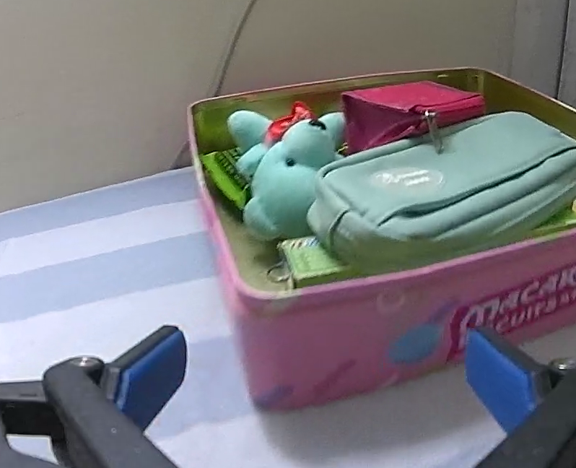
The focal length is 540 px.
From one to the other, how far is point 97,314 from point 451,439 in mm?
217

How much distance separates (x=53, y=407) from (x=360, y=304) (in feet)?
0.49

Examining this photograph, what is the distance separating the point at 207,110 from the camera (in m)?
0.45

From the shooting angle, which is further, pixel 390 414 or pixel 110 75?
pixel 110 75

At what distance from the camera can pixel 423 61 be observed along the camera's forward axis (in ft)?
1.79

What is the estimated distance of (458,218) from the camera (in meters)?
0.27

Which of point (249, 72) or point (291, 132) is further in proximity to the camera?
point (249, 72)

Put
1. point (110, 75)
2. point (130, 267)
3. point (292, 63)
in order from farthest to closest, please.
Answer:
point (292, 63)
point (110, 75)
point (130, 267)

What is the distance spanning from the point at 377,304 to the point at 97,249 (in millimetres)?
242

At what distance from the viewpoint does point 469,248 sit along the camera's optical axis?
10.57 inches

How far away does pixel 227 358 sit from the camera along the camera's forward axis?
0.28 meters

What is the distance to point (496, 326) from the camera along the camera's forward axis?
25.2 cm

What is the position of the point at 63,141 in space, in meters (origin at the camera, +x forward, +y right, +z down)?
(0.453, -0.205, -0.082)

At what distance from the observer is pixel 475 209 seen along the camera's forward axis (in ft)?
0.90

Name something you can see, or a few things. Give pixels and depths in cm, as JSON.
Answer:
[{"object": "teal plush bear", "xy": [287, 172], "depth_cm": 33.2}, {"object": "mint zip pouch", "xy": [446, 186], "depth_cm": 29.1}, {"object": "pink macaron tin", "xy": [540, 309], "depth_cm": 25.5}, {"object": "magenta purse", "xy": [410, 107], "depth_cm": 34.3}]

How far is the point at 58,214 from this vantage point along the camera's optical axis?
17.34 inches

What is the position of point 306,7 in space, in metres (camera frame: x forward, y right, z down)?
(0.473, 0.015, -0.212)

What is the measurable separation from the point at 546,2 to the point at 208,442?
563mm
